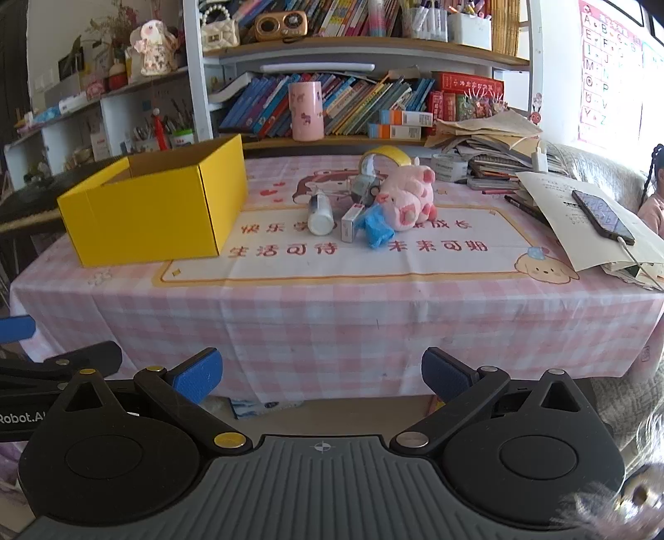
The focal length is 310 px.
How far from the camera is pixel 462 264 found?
333 millimetres

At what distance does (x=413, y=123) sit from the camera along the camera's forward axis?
733mm

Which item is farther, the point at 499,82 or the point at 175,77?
the point at 175,77

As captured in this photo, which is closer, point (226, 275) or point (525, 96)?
point (226, 275)

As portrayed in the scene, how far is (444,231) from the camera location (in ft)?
1.306

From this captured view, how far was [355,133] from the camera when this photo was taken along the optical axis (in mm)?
807

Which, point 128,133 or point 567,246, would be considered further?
point 128,133

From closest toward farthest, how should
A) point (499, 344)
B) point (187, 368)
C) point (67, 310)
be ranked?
point (187, 368)
point (499, 344)
point (67, 310)

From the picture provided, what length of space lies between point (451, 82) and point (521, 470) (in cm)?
95.3

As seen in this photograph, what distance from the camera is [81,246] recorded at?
35.0 centimetres

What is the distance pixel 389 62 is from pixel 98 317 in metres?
0.951

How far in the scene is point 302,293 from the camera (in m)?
0.304

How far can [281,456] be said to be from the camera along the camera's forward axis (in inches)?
2.03

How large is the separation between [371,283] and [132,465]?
286mm

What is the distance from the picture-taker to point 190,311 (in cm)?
31.6

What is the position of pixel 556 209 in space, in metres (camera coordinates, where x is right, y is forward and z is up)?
(0.366, 0.371, 0.104)

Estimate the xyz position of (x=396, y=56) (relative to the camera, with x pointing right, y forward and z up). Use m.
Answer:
(0.225, 0.737, 0.659)

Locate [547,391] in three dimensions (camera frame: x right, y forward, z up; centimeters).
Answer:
(6.4, 6.6, -3.2)

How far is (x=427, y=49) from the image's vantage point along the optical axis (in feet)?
2.097

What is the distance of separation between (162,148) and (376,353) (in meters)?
0.832

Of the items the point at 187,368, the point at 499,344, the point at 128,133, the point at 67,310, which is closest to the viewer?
the point at 187,368

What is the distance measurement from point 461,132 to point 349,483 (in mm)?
704

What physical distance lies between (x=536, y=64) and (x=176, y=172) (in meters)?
0.906
